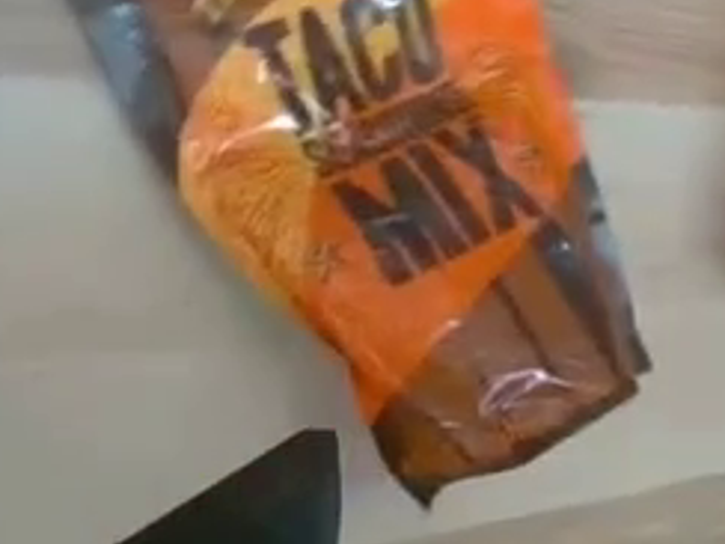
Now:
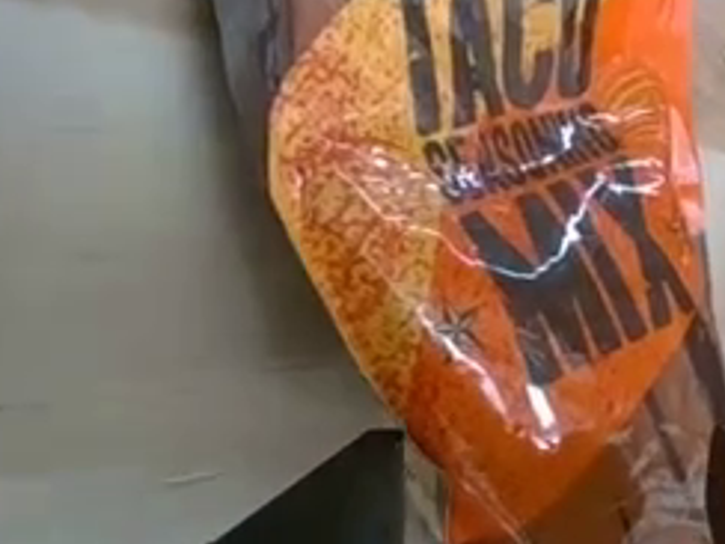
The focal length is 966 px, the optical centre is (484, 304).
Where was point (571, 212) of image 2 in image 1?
[425, 163]
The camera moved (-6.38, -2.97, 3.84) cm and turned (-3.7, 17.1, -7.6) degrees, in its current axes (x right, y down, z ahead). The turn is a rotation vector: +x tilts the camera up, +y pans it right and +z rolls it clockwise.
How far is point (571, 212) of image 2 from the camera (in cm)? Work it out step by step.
Match in image 1: (425, 163)
Lens distortion: small
Without the rotation = (425, 163) rotated by (3.7, -17.1, 7.6) degrees = (145, 60)
Parallax in x = 145 - 571 = -426 px
Pixels from centre = 145 - 484 = -339 px
Depth = (focal length · move right - pixels from centre · move ahead) / parallax = (966 · (-6.38) - (-339) · 3.84) / (-426) = (-6163.08 - (-1301.76)) / (-426) = -4861.32 / (-426) = 11.4 cm
